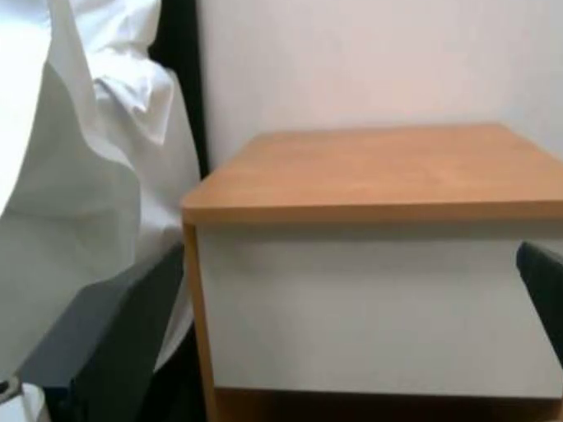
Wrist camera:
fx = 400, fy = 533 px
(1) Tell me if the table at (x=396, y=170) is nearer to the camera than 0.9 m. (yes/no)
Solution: yes
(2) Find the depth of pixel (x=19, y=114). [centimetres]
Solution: 14.0 cm
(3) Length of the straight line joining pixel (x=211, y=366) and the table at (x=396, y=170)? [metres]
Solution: 0.254 m
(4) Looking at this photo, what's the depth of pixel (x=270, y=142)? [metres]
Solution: 0.621 m
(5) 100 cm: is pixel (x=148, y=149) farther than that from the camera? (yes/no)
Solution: no
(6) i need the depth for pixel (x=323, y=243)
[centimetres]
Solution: 37.7 cm
